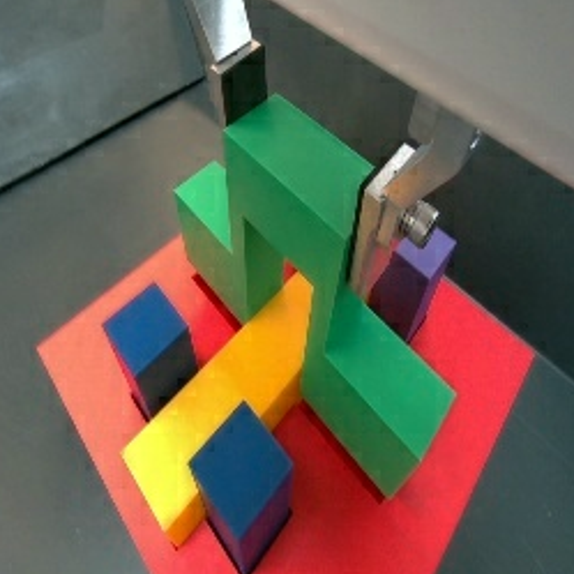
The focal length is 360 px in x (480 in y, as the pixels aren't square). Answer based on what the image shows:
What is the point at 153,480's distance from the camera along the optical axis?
163 millimetres

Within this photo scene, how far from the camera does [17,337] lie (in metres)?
0.287

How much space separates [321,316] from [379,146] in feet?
0.821

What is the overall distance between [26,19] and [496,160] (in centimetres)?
47.9

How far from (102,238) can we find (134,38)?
220 mm

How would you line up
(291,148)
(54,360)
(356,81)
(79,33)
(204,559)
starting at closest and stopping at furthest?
(291,148)
(204,559)
(54,360)
(356,81)
(79,33)

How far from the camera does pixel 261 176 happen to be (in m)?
0.129

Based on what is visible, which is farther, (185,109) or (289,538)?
(185,109)

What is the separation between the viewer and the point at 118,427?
202 millimetres

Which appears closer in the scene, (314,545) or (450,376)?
(314,545)

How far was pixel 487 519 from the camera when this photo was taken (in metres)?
0.239

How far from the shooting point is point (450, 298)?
0.257 metres

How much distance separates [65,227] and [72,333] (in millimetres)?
157

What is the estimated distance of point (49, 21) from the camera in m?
0.393

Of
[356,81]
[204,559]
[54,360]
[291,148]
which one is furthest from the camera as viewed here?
[356,81]

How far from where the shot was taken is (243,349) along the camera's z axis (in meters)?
0.197

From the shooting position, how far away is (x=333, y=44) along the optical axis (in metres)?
0.348

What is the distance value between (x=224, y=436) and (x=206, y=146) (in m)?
0.329

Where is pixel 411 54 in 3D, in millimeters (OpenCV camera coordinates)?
(23, -32, 65)

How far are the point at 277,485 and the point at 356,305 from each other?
0.064 meters

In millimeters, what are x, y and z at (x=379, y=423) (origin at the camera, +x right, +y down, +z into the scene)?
(36, 40, 143)

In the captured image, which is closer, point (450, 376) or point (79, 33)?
point (450, 376)

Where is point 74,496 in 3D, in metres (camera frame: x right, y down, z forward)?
(-0.140, 0.104, 0.233)
